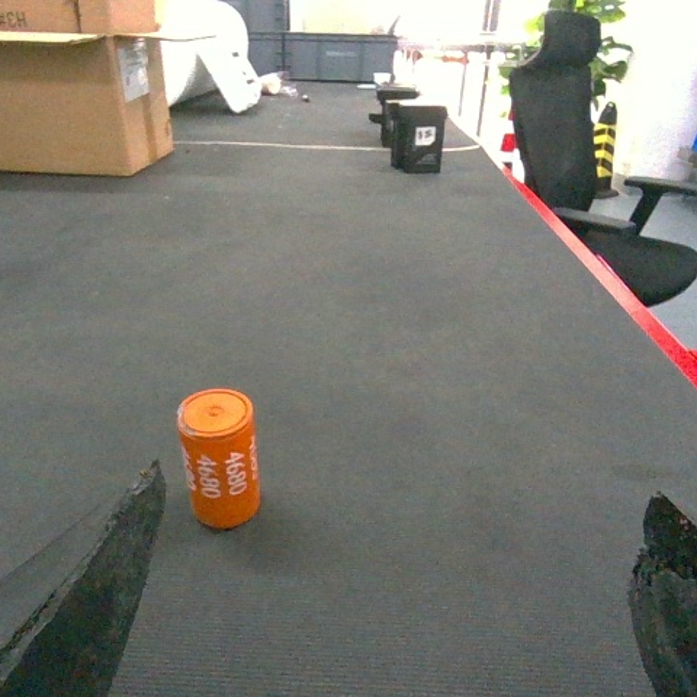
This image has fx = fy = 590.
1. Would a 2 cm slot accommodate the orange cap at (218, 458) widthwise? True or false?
False.
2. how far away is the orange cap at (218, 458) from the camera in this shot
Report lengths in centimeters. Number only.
34.2
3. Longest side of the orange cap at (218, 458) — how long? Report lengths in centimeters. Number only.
9.0
